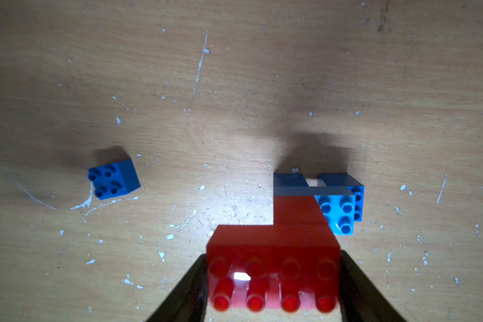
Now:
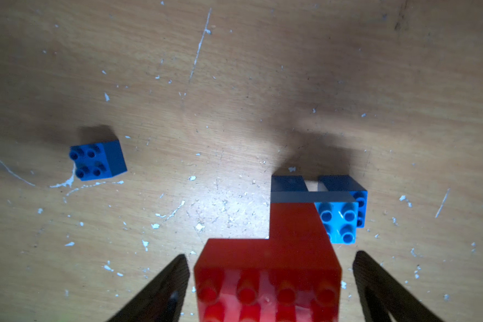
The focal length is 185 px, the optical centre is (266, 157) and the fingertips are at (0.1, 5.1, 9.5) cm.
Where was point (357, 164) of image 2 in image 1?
[356, 159]
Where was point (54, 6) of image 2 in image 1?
[67, 43]
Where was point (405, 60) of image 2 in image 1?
[392, 58]
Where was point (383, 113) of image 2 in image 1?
[376, 109]
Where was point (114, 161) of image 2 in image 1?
[128, 178]
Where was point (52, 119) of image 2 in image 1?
[69, 146]
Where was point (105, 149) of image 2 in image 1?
[120, 168]
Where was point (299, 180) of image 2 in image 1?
[300, 177]
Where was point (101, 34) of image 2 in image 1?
[110, 64]
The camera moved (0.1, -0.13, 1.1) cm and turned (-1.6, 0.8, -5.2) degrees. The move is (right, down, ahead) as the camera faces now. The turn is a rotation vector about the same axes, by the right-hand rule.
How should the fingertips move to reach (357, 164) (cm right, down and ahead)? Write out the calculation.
Match in image 1: (356, 159)
Lens distortion: small
Corrected for the turn = (356, 159) rotated by (1.6, -0.8, 5.2) degrees = (352, 162)
Disparity in x = 352 - 357 = -5 px, too small to triangulate
Estimated depth ~ 18.2 cm
Right of the camera = (x - centre x) * depth / focal length = (357 - 266) * 18.2 / 185 = 9.0 cm
Down from the camera = (y - centre y) * depth / focal length = (164 - 157) * 18.2 / 185 = 0.7 cm
Offset = (right, down, depth) - fingertips = (9.0, 0.7, 18.2) - (0.1, 5.1, 9.5) = (8.9, -4.4, 8.7) cm
Between the fingers? no
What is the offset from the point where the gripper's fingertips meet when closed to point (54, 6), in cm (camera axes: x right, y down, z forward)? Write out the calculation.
Match in image 1: (67, 43)
Lens distortion: small
Corrected for the turn = (67, 43) rotated by (1.6, -0.8, 5.2) degrees = (69, 15)
Disparity in x = 69 - 54 = 15 px
Pixels from centre = 69 - 266 = -197 px
Depth = (focal length * move right - pixels from centre * move ahead) / disparity = (185 * 0.1 - (-197) * 1.1) / 15 = (18.5 - (-216.7)) / 15 = 235.2 / 15 = 15.7 cm
Right of the camera ~ -18.1 cm
Down from the camera ~ -12.0 cm
Offset = (right, down, depth) - fingertips = (-18.1, -12.0, 15.7) - (0.1, 5.1, 9.5) = (-18.2, -17.1, 6.2) cm
Between the fingers? no
